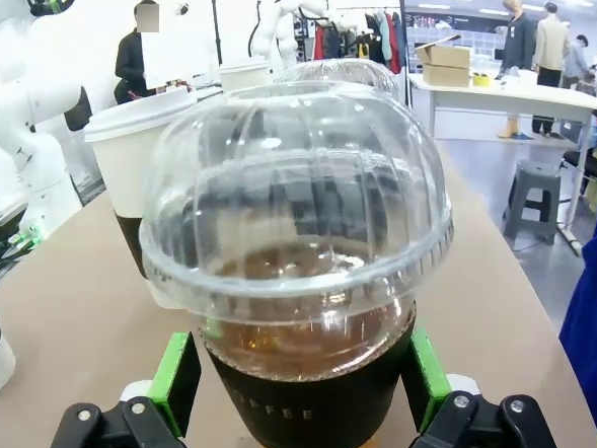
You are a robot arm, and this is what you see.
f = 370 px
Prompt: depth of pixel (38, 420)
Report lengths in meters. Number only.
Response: 0.186

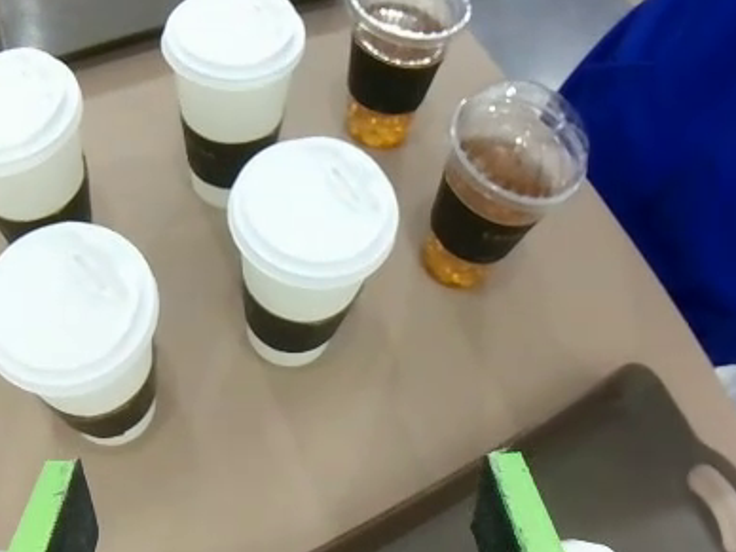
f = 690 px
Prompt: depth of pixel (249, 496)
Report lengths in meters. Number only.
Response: 0.431

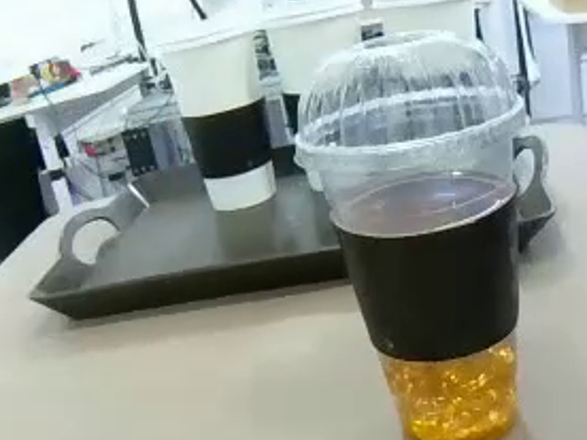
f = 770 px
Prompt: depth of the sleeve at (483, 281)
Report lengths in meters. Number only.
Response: 0.294

